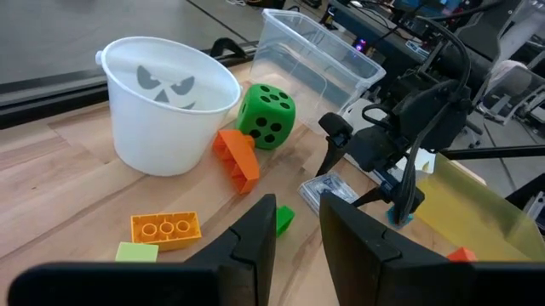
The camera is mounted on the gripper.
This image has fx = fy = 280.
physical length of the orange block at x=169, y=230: 63 mm.
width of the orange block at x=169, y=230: 36 mm.
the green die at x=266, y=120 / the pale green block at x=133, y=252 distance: 260 mm.
